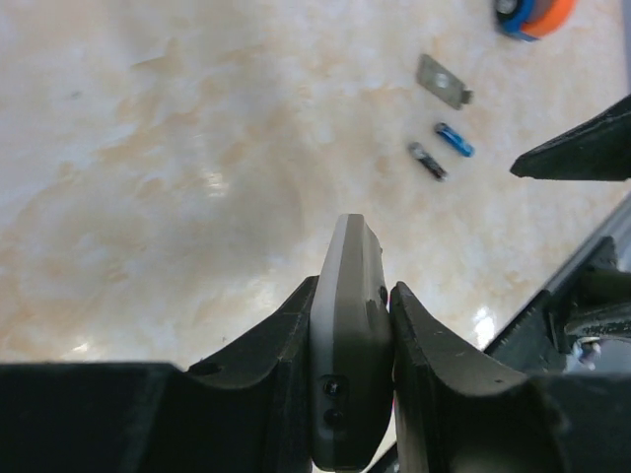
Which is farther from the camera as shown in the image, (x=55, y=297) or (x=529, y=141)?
(x=529, y=141)

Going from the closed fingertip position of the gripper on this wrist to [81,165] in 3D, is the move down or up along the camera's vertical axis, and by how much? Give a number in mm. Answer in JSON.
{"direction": "up", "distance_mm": 52}

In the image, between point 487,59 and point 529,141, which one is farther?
point 529,141

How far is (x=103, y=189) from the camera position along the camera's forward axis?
206 millimetres

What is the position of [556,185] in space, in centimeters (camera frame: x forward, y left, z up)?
(46.7, -27.9, 5.9)

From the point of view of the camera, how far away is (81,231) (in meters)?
0.20

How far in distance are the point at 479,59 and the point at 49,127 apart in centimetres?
33.3

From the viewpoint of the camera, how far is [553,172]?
0.20m

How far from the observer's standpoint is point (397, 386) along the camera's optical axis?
0.10 m

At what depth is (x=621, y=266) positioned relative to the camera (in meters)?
0.59

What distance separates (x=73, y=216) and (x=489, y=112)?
341mm

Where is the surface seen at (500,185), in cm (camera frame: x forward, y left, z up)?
(39.9, -18.0, 4.9)

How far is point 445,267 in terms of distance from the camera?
1.172 feet

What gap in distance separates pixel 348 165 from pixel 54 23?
171 mm

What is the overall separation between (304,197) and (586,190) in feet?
1.43

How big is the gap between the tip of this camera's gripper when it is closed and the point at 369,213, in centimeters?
15.9

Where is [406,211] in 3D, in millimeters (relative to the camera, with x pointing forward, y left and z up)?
(325, -71, 20)

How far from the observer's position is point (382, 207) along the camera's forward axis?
0.31m

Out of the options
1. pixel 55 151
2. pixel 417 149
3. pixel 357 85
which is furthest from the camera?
pixel 417 149

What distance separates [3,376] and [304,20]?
268 millimetres

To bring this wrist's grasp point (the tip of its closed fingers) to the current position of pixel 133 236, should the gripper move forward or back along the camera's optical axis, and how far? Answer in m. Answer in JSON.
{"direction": "forward", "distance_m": 0.067}

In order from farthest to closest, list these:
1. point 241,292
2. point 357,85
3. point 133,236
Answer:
point 357,85
point 241,292
point 133,236

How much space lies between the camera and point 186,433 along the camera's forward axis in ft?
0.14

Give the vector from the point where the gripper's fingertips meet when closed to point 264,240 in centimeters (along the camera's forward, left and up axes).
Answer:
(10.8, 4.3, 1.7)

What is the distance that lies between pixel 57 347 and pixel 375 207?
20.3 centimetres

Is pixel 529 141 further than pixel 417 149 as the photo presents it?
Yes

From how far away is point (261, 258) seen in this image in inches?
10.07
